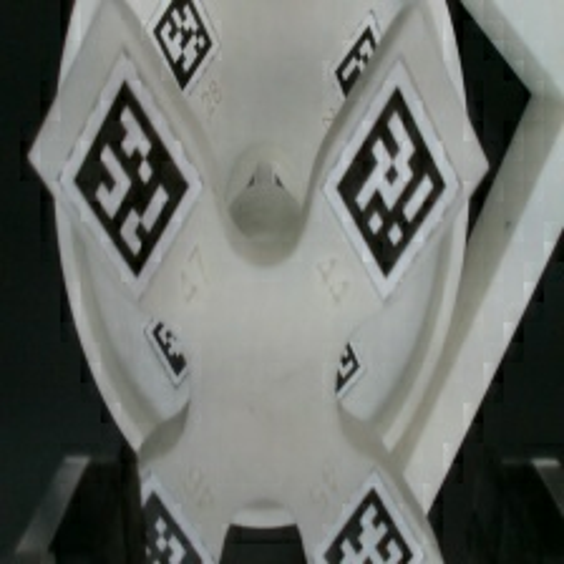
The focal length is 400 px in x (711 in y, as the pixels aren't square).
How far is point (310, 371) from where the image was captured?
0.11m

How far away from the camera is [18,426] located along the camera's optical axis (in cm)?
23.5

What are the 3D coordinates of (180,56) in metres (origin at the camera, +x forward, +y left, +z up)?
(0.195, 0.052, 0.061)

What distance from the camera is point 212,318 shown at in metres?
0.11

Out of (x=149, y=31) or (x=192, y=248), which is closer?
(x=192, y=248)

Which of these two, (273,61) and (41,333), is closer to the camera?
(273,61)

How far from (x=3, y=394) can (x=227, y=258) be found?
20.1 cm

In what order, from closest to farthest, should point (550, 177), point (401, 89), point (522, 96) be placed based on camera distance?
point (401, 89) → point (550, 177) → point (522, 96)

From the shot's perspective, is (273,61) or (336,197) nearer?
(336,197)

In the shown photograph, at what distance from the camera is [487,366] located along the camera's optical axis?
0.20m

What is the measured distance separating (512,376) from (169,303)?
0.21m

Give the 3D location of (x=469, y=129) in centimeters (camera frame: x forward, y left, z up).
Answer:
(9.8, -4.5, 2.0)

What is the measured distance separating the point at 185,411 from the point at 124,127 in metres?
0.05

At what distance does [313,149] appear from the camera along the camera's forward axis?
0.21 meters

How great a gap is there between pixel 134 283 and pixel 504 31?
0.17 metres

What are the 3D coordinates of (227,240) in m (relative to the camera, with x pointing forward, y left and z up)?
(0.102, 0.015, 0.005)

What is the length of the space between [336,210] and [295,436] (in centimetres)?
3.9

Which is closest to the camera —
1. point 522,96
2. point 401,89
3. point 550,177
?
point 401,89

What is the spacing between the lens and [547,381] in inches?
9.43

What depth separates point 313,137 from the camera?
205mm

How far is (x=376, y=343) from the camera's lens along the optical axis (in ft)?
0.75

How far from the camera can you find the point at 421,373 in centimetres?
22.2

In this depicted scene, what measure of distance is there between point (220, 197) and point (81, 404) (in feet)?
0.57
